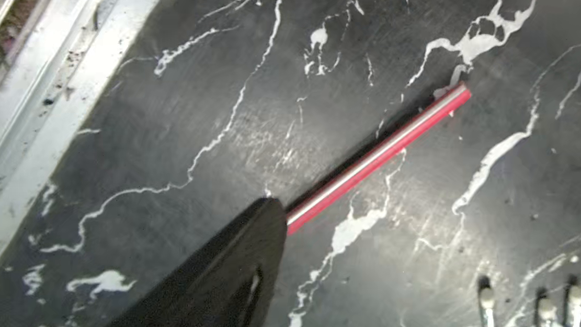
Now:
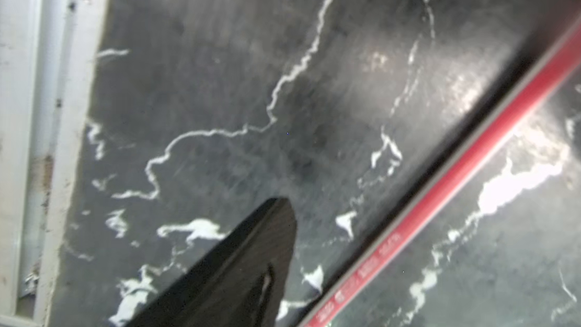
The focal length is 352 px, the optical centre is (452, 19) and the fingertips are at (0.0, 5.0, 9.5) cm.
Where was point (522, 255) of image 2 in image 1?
[367, 293]
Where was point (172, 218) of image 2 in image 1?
[85, 271]
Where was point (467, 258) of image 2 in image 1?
[325, 298]
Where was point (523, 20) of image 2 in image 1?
[354, 113]
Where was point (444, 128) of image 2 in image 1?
[308, 183]
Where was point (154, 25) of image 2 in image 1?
[125, 113]
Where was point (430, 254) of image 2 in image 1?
[296, 295]
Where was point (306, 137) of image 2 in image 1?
[212, 192]
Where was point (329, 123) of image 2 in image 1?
[230, 181]
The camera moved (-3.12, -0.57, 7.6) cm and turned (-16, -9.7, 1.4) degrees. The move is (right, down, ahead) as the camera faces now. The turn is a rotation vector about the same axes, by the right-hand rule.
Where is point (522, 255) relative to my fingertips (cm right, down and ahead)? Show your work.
In image 1: (367, 293)
Lens distortion: small
Without the rotation = (367, 293) rotated by (16, 9.7, -1.4) degrees = (441, 157)
Shift in y = 157 - 255 = -98 px
Pixels from centre = 157 - 19 = 138 px
Depth = (focal length * move down - pixels from centre * move ahead) / shift = (352 * (-0.57) - 138 * 7.6) / (-98) = (-200.64 - 1048.8) / (-98) = -1249.44 / (-98) = 12.7 cm
Right of the camera: about 2.6 cm
Down from the camera: about 8.0 cm
Offset = (right, down, depth) - fingertips = (2.6, 8.0, 12.7) - (0.0, 5.0, 9.5) = (2.6, 3.0, 3.2) cm
Is that point where the fingertips would close? no
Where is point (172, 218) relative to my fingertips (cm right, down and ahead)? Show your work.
In image 1: (85, 271)
Lens distortion: small
Without the rotation = (85, 271) rotated by (16, 9.7, -1.4) degrees = (230, 129)
Shift in y = 129 - 218 = -89 px
Pixels from centre = 129 - 19 = 110 px
Depth = (focal length * move down - pixels from centre * move ahead) / shift = (352 * (-0.57) - 110 * 7.6) / (-89) = (-200.64 - 836) / (-89) = -1036.64 / (-89) = 11.6 cm
Right of the camera: about -9.2 cm
Down from the camera: about 6.1 cm
Offset = (right, down, depth) - fingertips = (-9.2, 6.1, 11.6) - (0.0, 5.0, 9.5) = (-9.2, 1.1, 2.1) cm
Is that point where the fingertips would close? no
